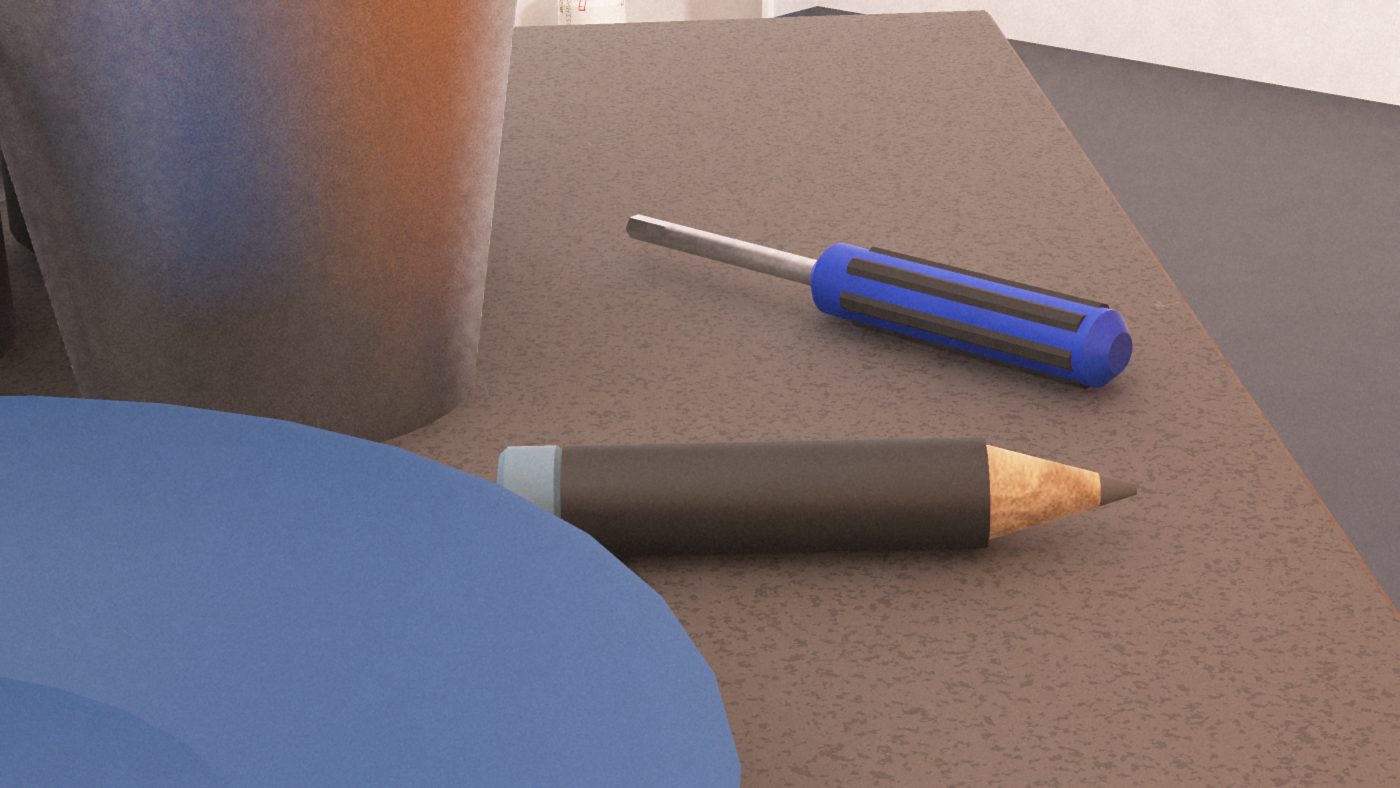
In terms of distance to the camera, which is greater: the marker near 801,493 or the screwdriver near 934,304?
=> the screwdriver
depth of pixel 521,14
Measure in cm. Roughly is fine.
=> 231 centimetres
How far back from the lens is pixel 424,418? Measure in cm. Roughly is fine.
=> 38 centimetres
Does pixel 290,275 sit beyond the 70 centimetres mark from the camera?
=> no
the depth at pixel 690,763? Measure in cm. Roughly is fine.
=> 24 centimetres
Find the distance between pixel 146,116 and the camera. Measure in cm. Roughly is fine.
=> 34 centimetres
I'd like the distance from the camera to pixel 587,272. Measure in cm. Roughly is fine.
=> 45 centimetres
